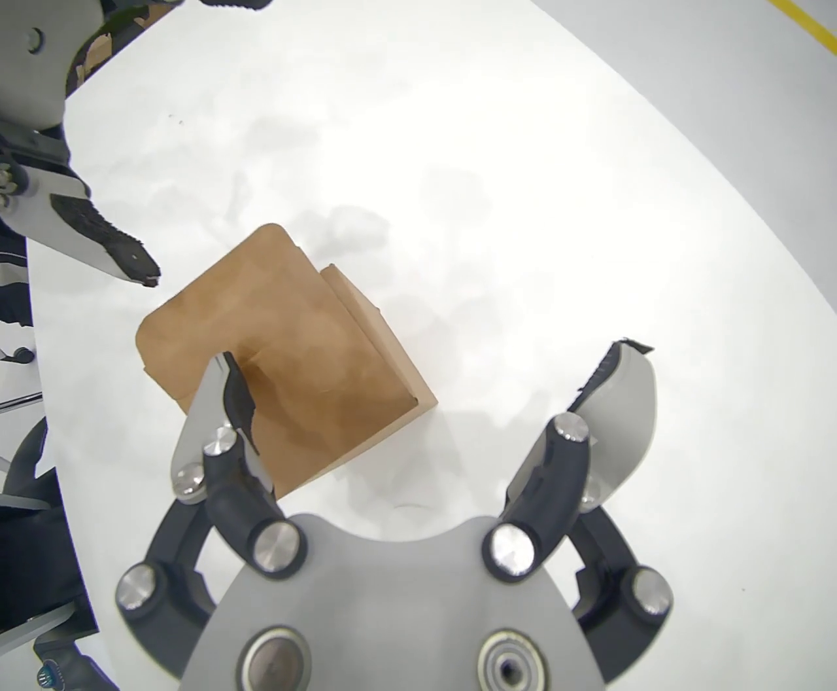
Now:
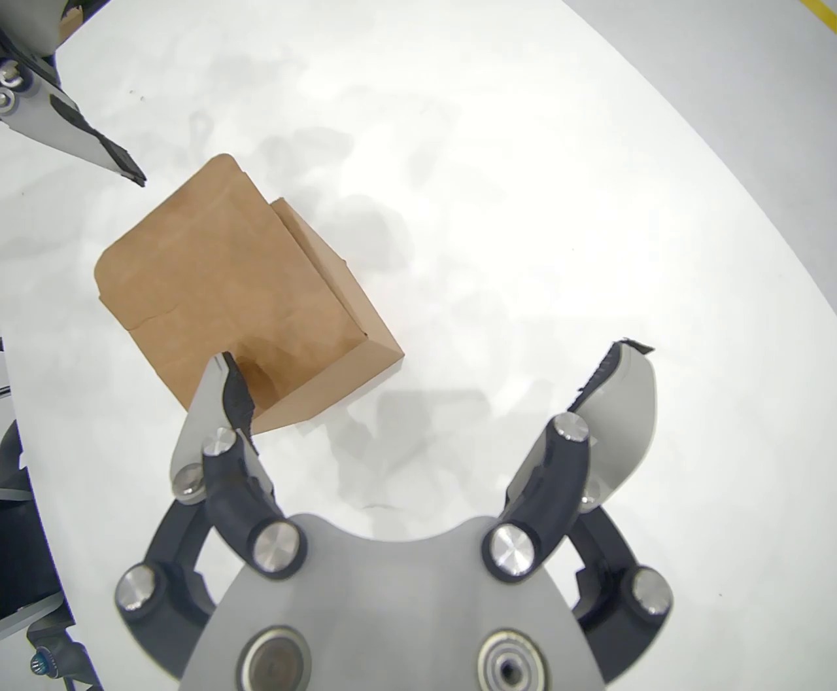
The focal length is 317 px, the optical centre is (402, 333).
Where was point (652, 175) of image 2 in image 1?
[662, 193]
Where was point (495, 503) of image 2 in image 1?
hidden
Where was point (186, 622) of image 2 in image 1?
on the gripper
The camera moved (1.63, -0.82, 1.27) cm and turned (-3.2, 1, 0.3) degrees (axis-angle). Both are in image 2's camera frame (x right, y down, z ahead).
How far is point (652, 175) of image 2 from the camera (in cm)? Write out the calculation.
Same point in image 1: (662, 193)
Lens distortion: too large to triangulate
Depth by eye ≈ 19.0 cm
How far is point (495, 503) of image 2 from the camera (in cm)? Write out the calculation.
Same point in image 1: hidden, so can't triangulate
Depth by eye ≈ 18.4 cm
